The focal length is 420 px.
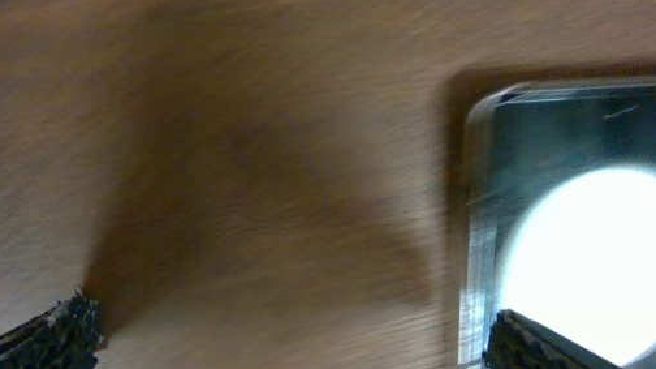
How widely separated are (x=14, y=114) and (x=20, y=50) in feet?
0.044

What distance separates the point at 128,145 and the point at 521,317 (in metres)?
0.094

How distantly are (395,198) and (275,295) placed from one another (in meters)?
0.039

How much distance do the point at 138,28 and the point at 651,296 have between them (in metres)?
0.151

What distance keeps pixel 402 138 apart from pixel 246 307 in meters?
0.057

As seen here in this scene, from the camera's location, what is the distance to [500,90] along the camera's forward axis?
0.109m

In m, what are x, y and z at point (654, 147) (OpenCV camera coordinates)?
(0.085, -0.010, 0.115)

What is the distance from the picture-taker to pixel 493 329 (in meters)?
0.105

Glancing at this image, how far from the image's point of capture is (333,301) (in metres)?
0.110

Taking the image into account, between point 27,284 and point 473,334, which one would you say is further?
point 473,334

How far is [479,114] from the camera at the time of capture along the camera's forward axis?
108 mm

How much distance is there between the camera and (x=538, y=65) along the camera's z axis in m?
0.110

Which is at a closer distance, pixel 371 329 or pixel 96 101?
pixel 96 101

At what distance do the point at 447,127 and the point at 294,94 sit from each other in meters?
0.039

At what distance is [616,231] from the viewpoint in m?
0.117

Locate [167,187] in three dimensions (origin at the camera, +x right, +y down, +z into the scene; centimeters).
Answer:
(-3.7, 0.1, 9.6)

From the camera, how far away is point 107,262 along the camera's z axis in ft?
0.314

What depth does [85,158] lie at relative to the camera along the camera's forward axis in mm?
91

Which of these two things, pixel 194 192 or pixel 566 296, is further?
pixel 566 296

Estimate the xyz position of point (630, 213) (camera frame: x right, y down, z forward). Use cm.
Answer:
(8.0, 0.8, 11.7)

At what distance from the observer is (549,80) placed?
11.1 cm
